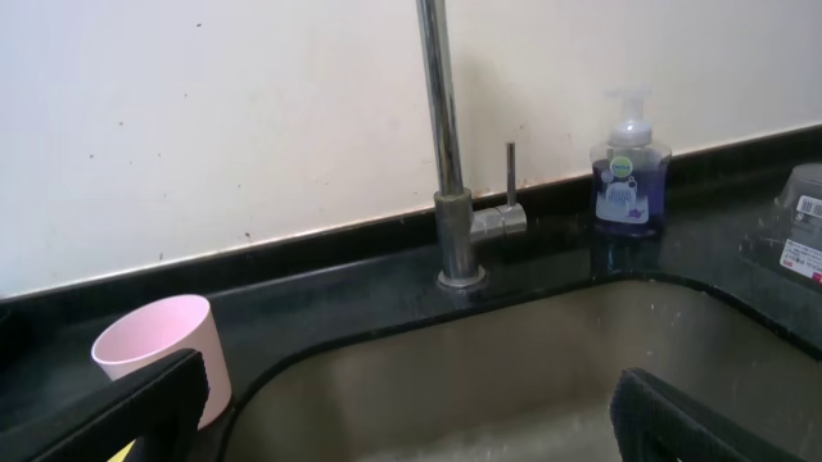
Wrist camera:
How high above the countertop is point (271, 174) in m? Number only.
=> 0.123
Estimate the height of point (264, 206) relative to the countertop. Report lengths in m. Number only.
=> 0.088
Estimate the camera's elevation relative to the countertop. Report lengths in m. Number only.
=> 0.249
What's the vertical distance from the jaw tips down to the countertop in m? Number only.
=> 0.176
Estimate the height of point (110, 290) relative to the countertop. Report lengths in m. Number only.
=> 0.031
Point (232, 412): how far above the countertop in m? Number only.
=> 0.000
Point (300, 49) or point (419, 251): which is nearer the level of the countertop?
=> point (419, 251)
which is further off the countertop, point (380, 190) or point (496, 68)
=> point (496, 68)
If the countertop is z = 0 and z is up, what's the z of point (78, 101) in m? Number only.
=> 0.232
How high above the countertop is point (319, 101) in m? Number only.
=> 0.193
